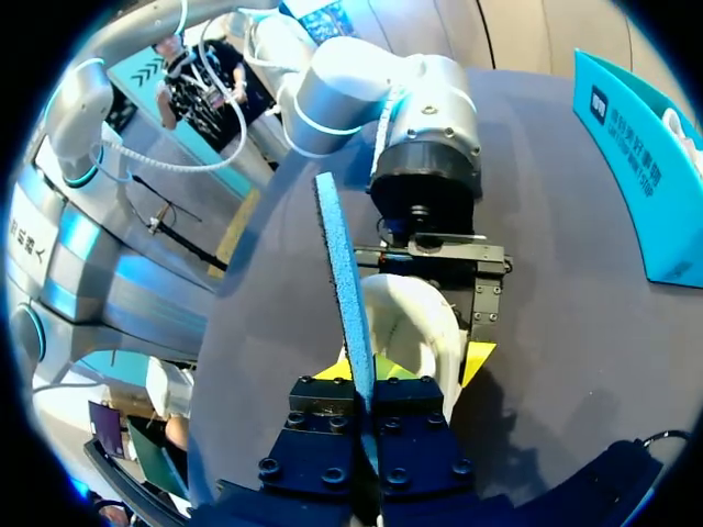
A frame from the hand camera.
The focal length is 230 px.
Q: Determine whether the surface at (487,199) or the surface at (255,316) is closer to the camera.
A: The surface at (487,199)
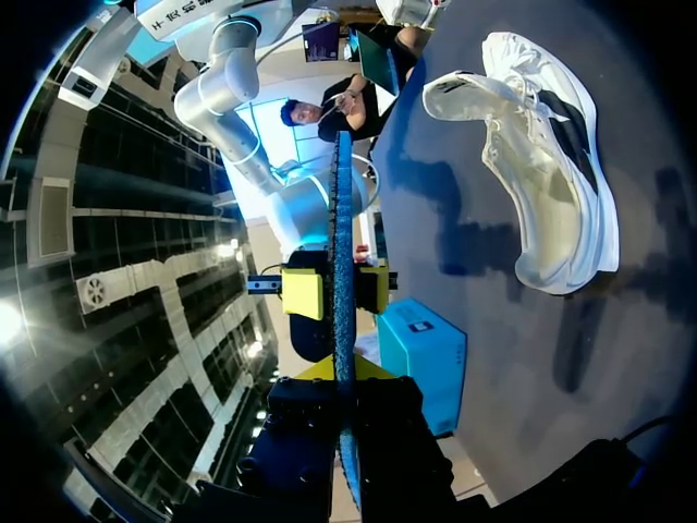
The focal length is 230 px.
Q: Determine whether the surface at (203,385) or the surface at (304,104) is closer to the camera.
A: The surface at (304,104)
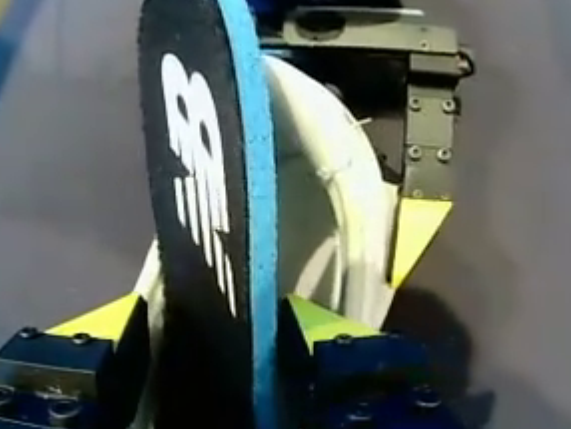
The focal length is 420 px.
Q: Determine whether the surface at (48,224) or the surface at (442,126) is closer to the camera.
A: The surface at (442,126)
